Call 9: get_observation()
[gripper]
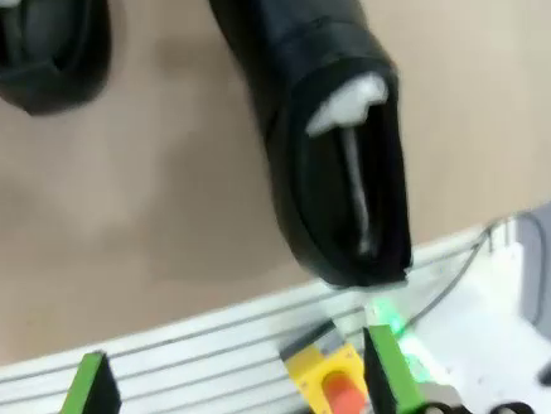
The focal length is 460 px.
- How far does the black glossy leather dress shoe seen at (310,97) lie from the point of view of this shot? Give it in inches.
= 7.9
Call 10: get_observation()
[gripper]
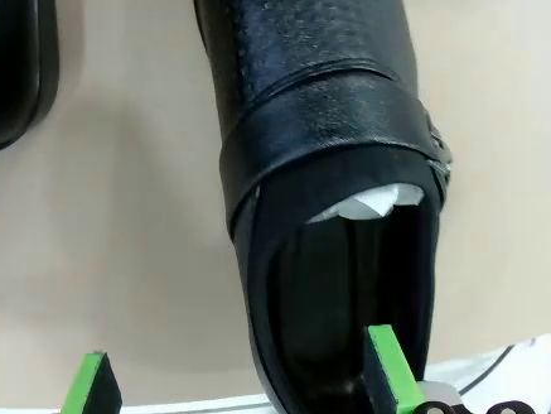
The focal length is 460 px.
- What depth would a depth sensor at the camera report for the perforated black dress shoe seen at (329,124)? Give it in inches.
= 4.8
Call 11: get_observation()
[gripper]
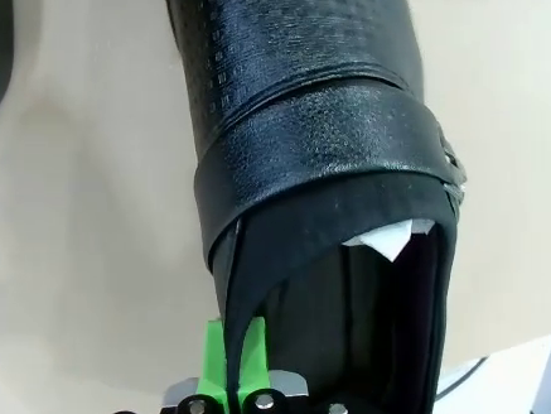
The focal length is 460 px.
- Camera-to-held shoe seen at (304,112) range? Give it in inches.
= 4.0
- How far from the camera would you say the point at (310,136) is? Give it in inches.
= 4.0
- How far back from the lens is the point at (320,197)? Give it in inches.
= 3.8
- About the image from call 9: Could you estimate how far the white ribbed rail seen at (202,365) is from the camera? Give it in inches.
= 18.9
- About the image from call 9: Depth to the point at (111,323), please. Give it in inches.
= 11.8
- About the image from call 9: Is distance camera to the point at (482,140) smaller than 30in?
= Yes
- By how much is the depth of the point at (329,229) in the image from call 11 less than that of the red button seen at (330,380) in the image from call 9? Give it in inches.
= 13.9
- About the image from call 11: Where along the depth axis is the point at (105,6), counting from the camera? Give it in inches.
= 6.2
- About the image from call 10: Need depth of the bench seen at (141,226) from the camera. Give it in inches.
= 8.3
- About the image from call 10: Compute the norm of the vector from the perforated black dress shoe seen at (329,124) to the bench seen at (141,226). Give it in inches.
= 4.9
